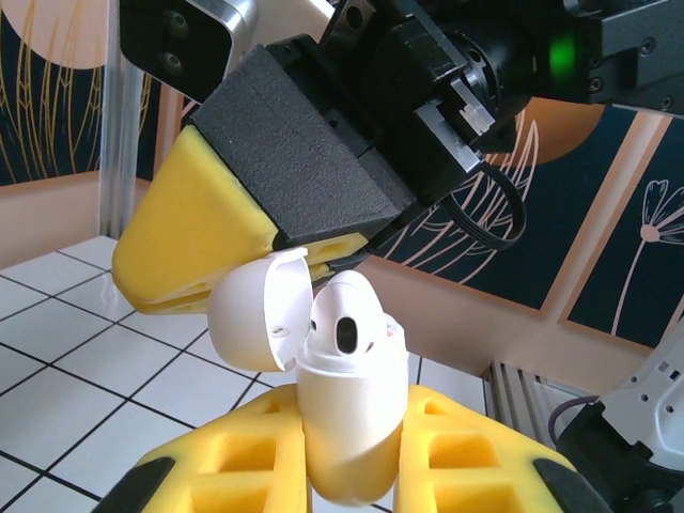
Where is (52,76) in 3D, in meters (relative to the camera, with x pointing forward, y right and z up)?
(0.589, -0.404, 0.257)

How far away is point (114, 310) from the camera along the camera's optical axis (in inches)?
22.57

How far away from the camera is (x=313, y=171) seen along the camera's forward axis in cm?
10.5

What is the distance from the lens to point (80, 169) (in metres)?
0.69

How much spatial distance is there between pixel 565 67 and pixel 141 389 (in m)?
0.48

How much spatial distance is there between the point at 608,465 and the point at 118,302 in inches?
23.50

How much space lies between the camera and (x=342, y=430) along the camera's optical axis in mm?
73

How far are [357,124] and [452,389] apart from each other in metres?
0.56

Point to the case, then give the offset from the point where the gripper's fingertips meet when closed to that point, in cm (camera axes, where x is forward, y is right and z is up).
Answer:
[353, 428], offset (-2.1, 0.1, 0.5)

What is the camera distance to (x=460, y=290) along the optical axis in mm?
693

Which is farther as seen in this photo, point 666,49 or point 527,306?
point 527,306

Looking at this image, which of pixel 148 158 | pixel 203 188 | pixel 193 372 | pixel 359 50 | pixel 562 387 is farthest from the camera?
pixel 148 158

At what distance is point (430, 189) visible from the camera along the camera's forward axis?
0.407 ft

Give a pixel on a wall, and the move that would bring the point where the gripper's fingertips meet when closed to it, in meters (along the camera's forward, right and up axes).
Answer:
(599,214), offset (0.514, 0.374, 0.099)

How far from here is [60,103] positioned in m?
0.62

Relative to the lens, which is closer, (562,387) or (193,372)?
(193,372)

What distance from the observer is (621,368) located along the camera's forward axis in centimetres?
66.8

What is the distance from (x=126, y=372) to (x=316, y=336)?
48.1 centimetres

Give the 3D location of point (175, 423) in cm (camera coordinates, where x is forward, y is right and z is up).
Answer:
(43.2, -16.9, -16.9)
